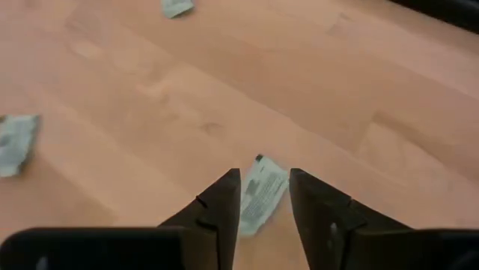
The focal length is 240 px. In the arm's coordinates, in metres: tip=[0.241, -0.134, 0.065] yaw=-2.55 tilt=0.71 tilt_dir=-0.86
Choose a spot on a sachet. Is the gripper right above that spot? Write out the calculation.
Sachet: pixel (263, 192)
Spot straight below the gripper: (265, 197)
Gap right in the picture ≈ -0.001 m
Gap up in the picture ≈ 0.004 m
Picture right, in the arm's axes = (cos(yaw), sin(yaw)) = (cos(-2.55), sin(-2.55)) = (-0.830, -0.558)
Picture up, in the arm's axes = (-sin(yaw), cos(yaw)) = (0.558, -0.830)
Move = gap right * picture right + gap up * picture up = -0.001 * (-0.830, -0.558) + 0.004 * (0.558, -0.830) = (0.003, -0.003) m
Goal = tip + move = (0.241, -0.134) + (0.003, -0.003) = (0.244, -0.137) m
Length of the move = sqrt(0.003^2 + (-0.003)^2) = 0.004 m
Lined up (within 0.02 m)? 0.004 < 0.02, so yes
